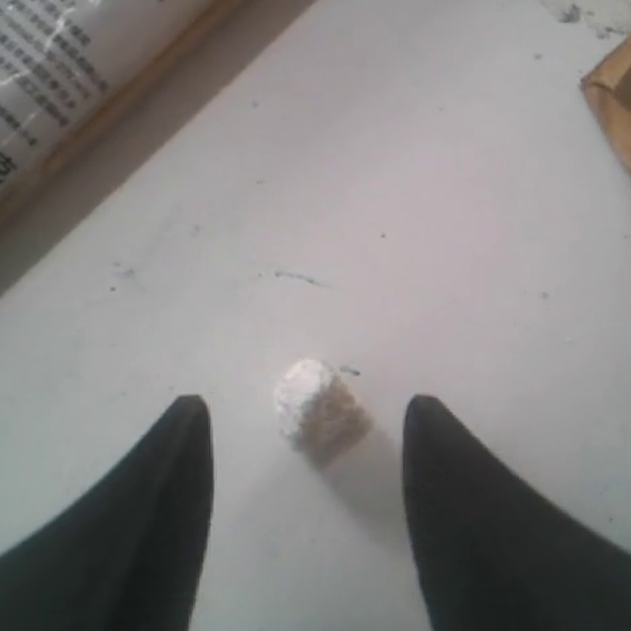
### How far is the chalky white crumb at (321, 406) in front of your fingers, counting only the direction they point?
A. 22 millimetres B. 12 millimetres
A. 22 millimetres

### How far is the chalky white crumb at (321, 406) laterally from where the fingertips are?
right by 3 millimetres

